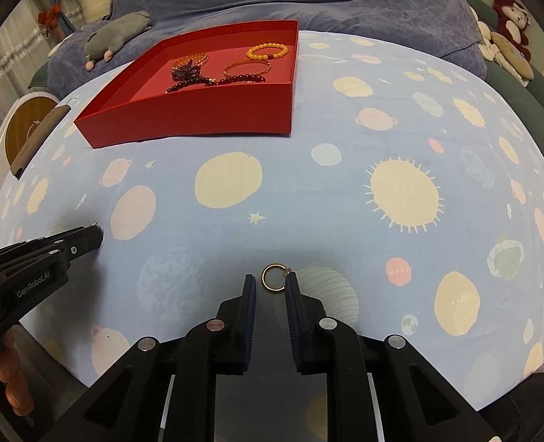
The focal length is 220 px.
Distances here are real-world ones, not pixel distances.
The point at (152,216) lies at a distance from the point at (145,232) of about 1.3 centimetres.
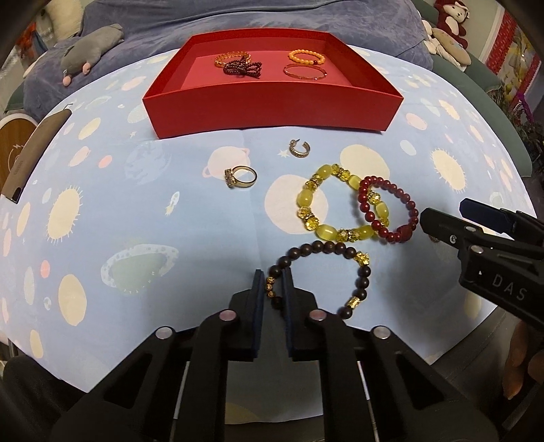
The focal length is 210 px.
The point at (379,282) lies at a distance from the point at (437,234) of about 5.4 centimetres.
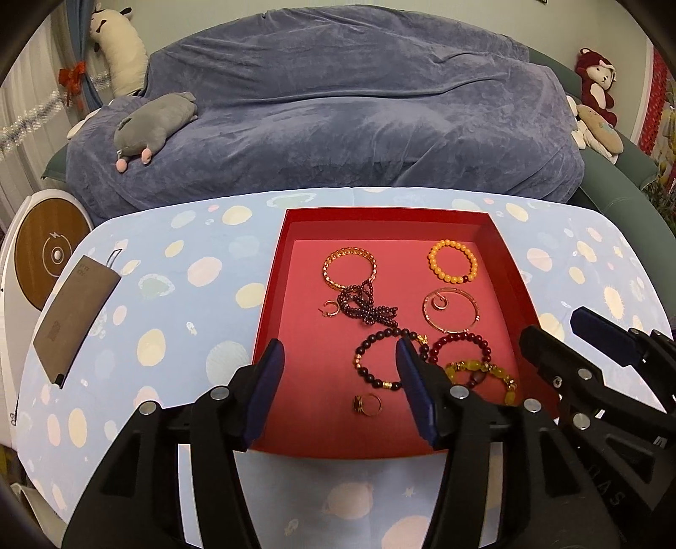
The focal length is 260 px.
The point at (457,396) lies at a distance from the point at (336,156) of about 75.9 centimetres.
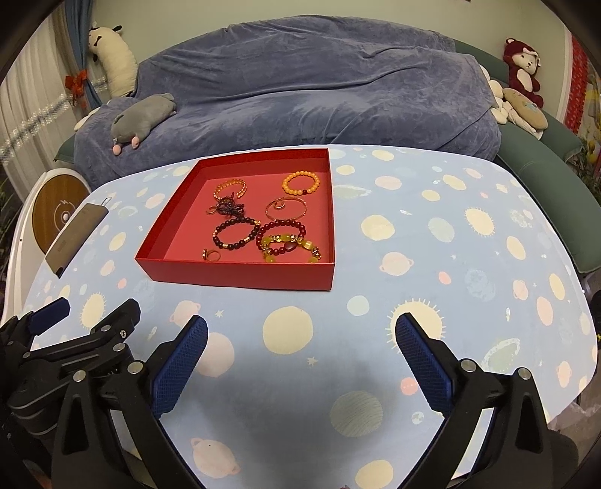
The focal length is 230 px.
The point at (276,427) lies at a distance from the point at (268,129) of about 91.1 centimetres.
